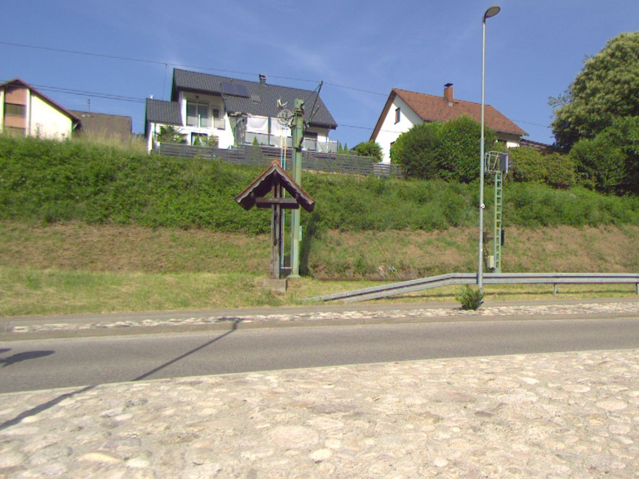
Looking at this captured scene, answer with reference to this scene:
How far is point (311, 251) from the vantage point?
27.1 metres

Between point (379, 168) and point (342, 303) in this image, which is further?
point (379, 168)

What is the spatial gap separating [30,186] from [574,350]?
26204 mm

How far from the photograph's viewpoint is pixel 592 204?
37.9 metres

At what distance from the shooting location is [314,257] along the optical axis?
27.0 metres

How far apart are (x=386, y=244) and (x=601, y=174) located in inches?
897

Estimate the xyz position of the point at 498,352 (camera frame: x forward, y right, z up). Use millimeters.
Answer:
(6248, 2143, -1303)

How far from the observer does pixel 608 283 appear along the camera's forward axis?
764 inches

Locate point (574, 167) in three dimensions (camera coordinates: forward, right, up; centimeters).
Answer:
(4246, 2086, 569)

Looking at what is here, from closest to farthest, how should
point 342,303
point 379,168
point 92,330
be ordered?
point 92,330
point 342,303
point 379,168

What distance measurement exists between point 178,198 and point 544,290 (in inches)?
756

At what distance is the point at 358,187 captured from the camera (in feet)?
113

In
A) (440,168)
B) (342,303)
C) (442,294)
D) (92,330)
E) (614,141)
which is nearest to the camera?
(92,330)

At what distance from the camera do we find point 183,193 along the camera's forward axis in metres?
29.7

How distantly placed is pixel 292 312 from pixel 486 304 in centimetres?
495

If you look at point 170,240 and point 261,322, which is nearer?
point 261,322

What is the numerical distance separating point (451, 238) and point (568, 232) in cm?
928

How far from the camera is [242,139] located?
3468 centimetres

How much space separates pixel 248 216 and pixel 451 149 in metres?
15.9

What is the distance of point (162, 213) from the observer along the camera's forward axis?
1093 inches

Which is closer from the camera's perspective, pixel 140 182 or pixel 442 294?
pixel 442 294

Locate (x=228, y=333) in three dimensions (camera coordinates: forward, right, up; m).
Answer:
(8.85, -1.44, -1.45)

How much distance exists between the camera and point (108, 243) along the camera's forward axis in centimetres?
2519
